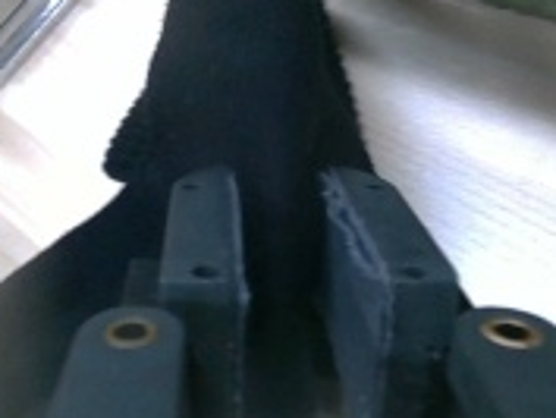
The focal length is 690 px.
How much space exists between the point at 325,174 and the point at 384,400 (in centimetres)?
4.7

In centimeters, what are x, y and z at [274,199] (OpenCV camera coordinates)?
(-0.1, -0.2, 11.2)

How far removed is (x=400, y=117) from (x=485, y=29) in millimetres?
29

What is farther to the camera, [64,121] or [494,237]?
[64,121]

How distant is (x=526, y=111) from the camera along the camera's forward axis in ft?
0.489

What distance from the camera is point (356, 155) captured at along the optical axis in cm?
13.6

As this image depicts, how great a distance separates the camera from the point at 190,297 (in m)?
0.073

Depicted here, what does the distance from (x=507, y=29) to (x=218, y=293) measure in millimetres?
115

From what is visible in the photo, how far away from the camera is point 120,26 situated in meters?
0.214

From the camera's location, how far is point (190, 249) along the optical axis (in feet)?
0.265

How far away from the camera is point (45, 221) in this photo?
187mm

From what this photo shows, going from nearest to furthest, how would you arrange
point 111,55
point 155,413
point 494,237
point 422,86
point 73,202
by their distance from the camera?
point 155,413, point 494,237, point 422,86, point 73,202, point 111,55

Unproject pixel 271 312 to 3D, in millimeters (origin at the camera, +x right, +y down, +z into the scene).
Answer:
(-1, 15, 97)

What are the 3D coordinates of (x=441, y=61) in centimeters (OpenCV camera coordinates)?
(3.8, -3.5, 16.3)

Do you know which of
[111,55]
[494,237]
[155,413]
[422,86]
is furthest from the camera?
[111,55]

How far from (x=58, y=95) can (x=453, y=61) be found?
0.121 meters

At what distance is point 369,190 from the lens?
0.324ft

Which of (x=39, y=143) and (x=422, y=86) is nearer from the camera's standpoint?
(x=422, y=86)

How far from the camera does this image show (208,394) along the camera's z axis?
0.073 meters

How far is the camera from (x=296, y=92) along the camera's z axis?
0.133 meters

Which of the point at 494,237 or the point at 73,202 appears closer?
the point at 494,237
